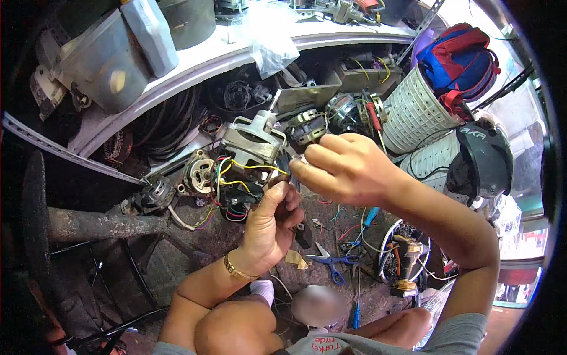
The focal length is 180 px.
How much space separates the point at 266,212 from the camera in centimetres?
21.4

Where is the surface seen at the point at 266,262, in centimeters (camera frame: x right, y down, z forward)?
(-1.4, 11.2, 22.3)

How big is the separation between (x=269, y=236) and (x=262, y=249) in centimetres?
1.8

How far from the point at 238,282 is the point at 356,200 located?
20.8cm

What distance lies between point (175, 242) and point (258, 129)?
599 millimetres

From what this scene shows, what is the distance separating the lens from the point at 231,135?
22.6cm

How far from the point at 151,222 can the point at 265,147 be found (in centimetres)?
47.2

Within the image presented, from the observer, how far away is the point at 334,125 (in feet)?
2.142

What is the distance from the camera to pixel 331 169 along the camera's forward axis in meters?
0.170

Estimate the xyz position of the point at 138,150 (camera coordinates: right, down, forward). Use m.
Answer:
(-0.439, -0.088, 0.453)

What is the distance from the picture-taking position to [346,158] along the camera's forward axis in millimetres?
166

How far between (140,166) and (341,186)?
25.80 inches

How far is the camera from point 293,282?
0.578 metres

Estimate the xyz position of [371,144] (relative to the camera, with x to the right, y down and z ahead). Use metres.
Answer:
(0.100, -0.035, 0.173)

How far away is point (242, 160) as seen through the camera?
0.219 m

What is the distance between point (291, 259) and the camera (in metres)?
0.595

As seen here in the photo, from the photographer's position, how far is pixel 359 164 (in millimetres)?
159
